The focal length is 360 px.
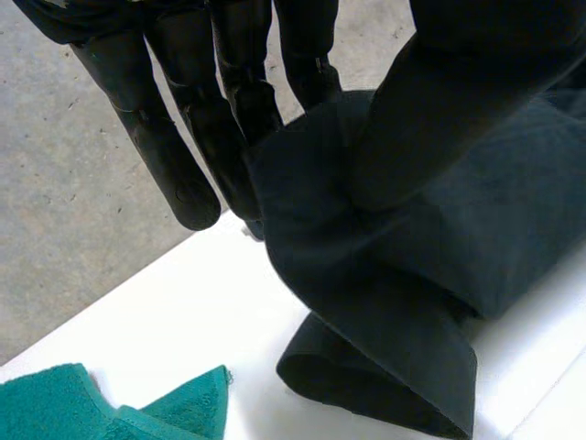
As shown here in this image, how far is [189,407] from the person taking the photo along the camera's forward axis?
9.43 inches

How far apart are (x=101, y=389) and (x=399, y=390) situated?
285 mm

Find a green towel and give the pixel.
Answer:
(107, 409)

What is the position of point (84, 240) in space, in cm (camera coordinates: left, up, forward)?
(32.3, -2.7, 55.1)

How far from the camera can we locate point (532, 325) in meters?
0.177

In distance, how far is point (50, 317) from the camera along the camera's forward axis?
550 millimetres

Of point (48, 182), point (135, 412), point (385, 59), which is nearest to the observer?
point (135, 412)

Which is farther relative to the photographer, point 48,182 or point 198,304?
point 48,182

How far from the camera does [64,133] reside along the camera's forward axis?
516 mm

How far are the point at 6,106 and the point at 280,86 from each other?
0.407 metres

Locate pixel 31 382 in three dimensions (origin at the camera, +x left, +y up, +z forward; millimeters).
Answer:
(215, -131, 292)

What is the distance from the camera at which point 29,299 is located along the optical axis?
1.751 feet

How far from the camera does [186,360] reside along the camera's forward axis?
0.301 meters

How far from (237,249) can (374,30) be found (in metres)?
0.534

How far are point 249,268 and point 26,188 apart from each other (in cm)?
36.8

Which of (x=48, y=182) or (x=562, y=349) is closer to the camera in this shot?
(x=562, y=349)

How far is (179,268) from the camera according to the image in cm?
50.4

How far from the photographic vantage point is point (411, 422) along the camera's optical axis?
0.165m
